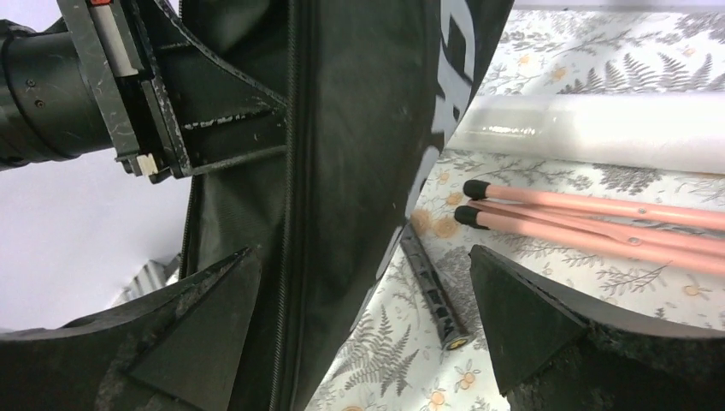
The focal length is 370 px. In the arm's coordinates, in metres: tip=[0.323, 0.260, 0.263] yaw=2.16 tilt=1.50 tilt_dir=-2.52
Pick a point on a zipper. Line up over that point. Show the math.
Zipper: pixel (300, 26)
Going straight down, the gripper lands at: (508, 372)
Offset right in the picture ≈ 0.008 m (measured parallel to the ground, though from here the point appears left of the landing spot)
Offset up in the picture ≈ 0.068 m
Picture right, in the arm's axes = (cos(yaw), sin(yaw)) = (cos(2.16), sin(2.16)) = (-0.556, 0.831)
Picture up, in the arm's axes = (-sin(yaw), cos(yaw)) = (-0.831, -0.556)
Move = offset right · picture right + offset up · picture up = 0.008 · (-0.556, 0.831) + 0.068 · (-0.831, -0.556) = (-0.061, -0.031) m
Target = tip + move = (0.323, 0.260) + (-0.061, -0.031) = (0.262, 0.229) m
Length of the move = √((-0.061)² + (-0.031)²) = 0.068 m
Lined up before moving (within 0.02 m)? 0.068 ≥ 0.02, so no
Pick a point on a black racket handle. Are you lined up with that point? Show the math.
Black racket handle: pixel (454, 337)
Going straight down, the gripper lands at: (508, 372)
Offset right in the picture ≈ -0.038 m
Offset up in the picture ≈ 0.030 m
Picture right, in the arm's axes = (cos(yaw), sin(yaw)) = (cos(2.16), sin(2.16)) = (-0.556, 0.831)
Picture up, in the arm's axes = (-sin(yaw), cos(yaw)) = (-0.831, -0.556)
Move = offset right · picture right + offset up · picture up = -0.038 · (-0.556, 0.831) + 0.030 · (-0.831, -0.556) = (-0.004, -0.048) m
Target = tip + move = (0.323, 0.260) + (-0.004, -0.048) = (0.319, 0.212) m
Length of the move = √((-0.004)² + (-0.048)²) = 0.048 m
Lined up (within 0.02 m)? 0.048 ≥ 0.02, so no
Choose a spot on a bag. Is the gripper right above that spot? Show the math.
Bag: pixel (379, 77)
Going straight down, the gripper lands at: (508, 372)
Offset right in the picture ≈ 0.025 m (measured parallel to the ground, though from here the point appears left of the landing spot)
Offset up in the picture ≈ 0.064 m
Picture right, in the arm's axes = (cos(yaw), sin(yaw)) = (cos(2.16), sin(2.16)) = (-0.556, 0.831)
Picture up, in the arm's axes = (-sin(yaw), cos(yaw)) = (-0.831, -0.556)
Move = offset right · picture right + offset up · picture up = 0.025 · (-0.556, 0.831) + 0.064 · (-0.831, -0.556) = (-0.067, -0.015) m
Target = tip + move = (0.323, 0.260) + (-0.067, -0.015) = (0.256, 0.245) m
Length of the move = √((-0.067)² + (-0.015)²) = 0.069 m
Lined up (within 0.02 m)? 0.069 ≥ 0.02, so no
